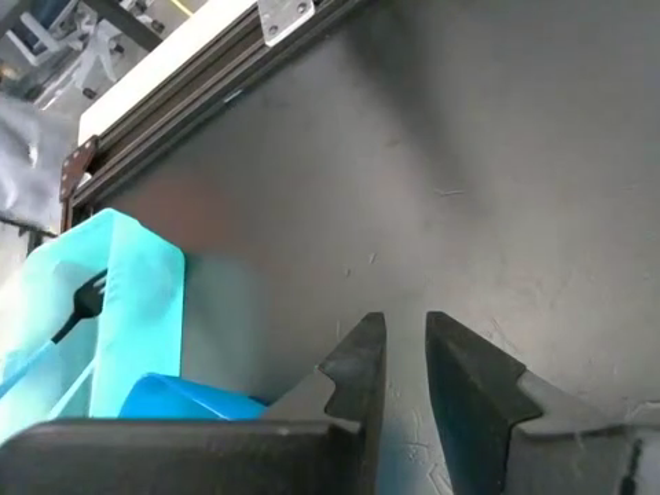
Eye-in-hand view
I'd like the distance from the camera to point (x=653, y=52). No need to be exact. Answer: About 21 cm
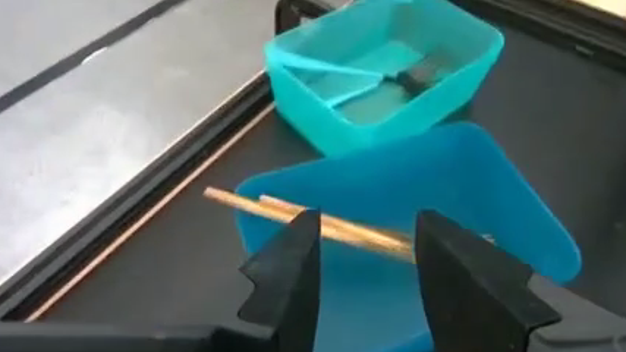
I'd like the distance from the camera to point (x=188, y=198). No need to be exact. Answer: About 37 cm
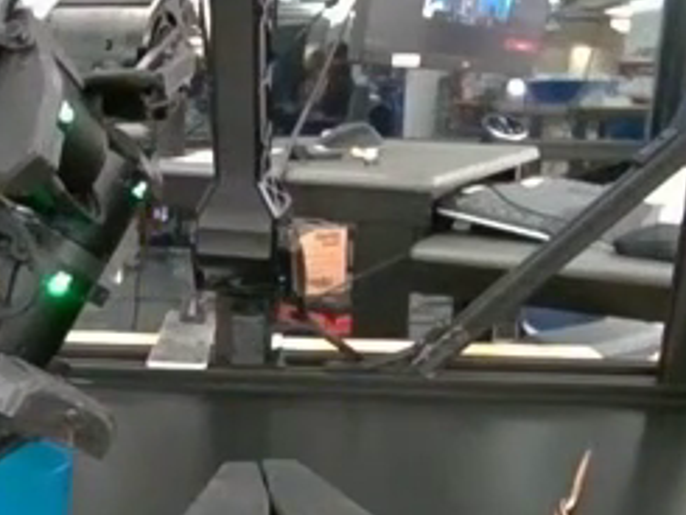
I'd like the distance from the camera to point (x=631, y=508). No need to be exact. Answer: About 58 cm
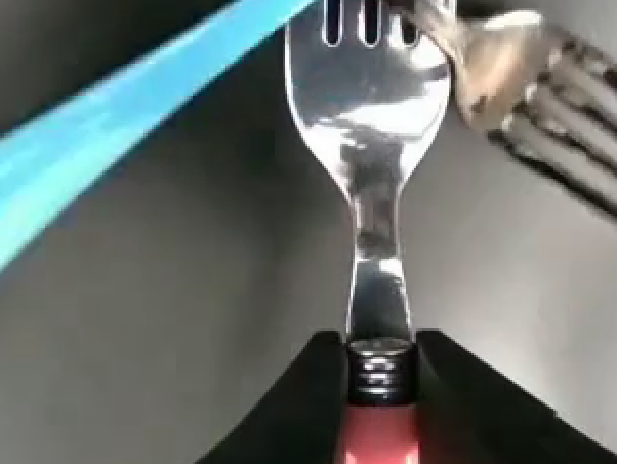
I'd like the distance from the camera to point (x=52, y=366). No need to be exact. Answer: About 13 cm
